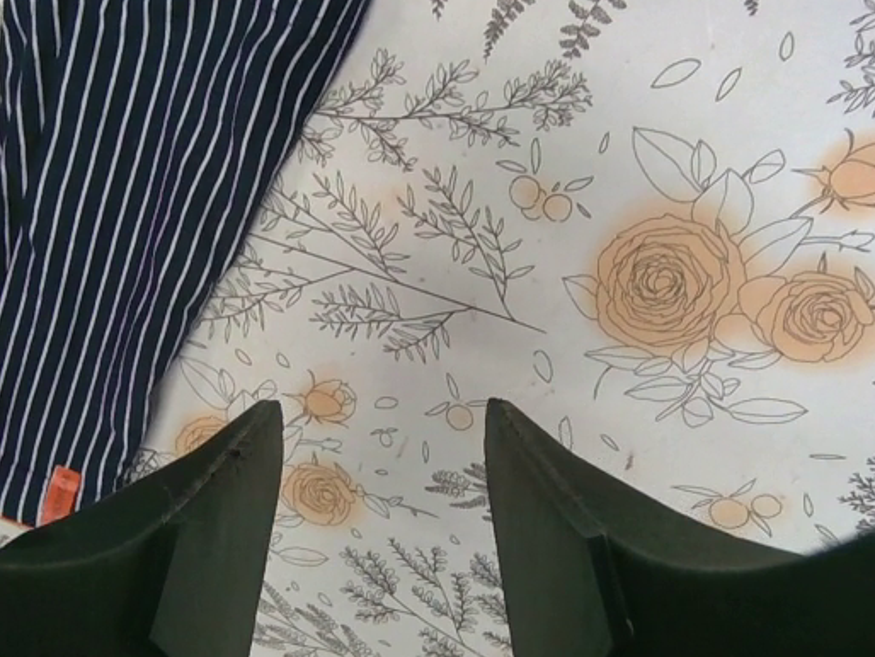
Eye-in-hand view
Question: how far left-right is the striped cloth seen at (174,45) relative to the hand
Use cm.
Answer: About 6.4 cm to the left.

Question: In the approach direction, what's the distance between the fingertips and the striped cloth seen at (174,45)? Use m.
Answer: Approx. 0.115 m.

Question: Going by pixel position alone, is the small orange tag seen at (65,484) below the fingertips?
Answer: Yes.

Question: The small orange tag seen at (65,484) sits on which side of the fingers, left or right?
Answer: Left for the small orange tag seen at (65,484).

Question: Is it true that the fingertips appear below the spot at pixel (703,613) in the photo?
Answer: No.

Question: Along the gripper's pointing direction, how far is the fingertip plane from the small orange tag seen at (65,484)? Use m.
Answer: 0.042 m in the pointing direction.

